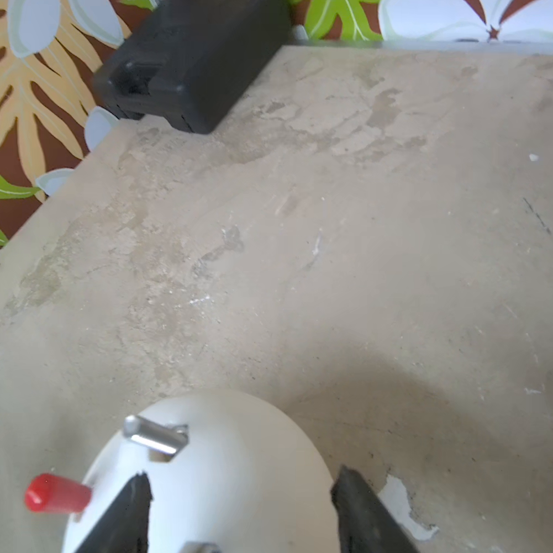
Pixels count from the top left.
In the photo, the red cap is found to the left of the gripper.
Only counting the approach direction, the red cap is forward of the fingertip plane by 1 in.
